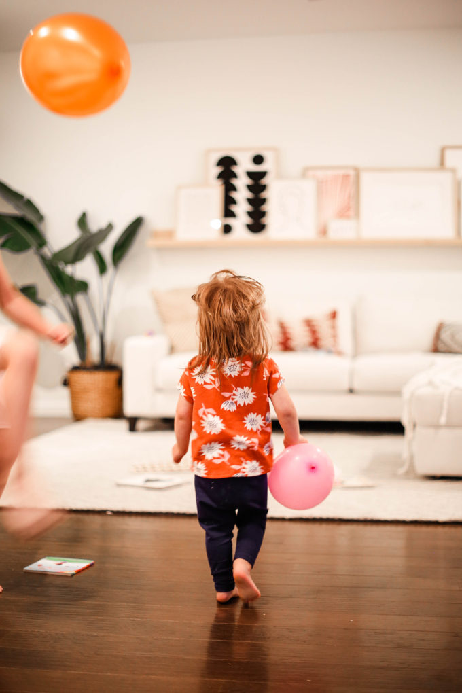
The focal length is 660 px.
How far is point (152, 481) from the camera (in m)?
2.67
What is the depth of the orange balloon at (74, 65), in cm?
172.9
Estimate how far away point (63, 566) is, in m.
1.76
